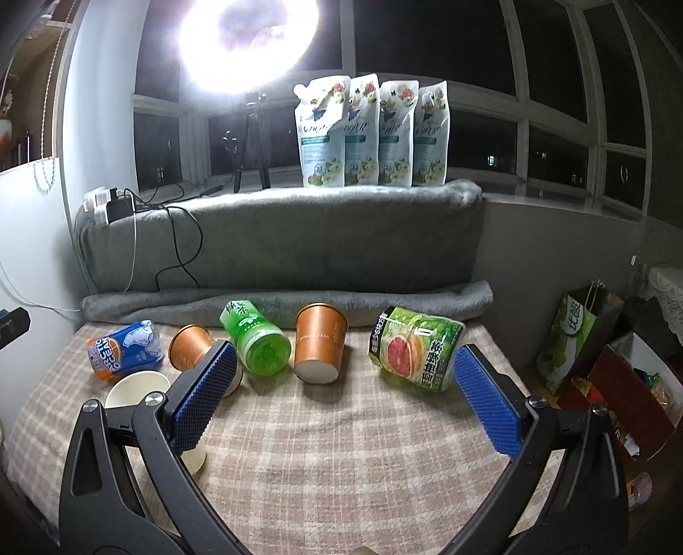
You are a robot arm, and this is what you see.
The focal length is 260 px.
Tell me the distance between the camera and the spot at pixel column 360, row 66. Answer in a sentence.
It's about 88.1cm away.
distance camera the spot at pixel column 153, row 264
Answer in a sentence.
It's about 39.7cm away.
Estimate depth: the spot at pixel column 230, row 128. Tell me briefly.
Close to 98.9cm.
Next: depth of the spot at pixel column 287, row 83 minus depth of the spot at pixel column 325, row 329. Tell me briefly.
57.5cm farther.
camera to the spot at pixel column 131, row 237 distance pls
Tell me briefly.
Somewhere near 37.2cm.
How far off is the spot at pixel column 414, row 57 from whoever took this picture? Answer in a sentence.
I'd estimate 85.8cm.
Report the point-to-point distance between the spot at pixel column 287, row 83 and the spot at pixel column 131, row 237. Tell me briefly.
Roughly 89.0cm.
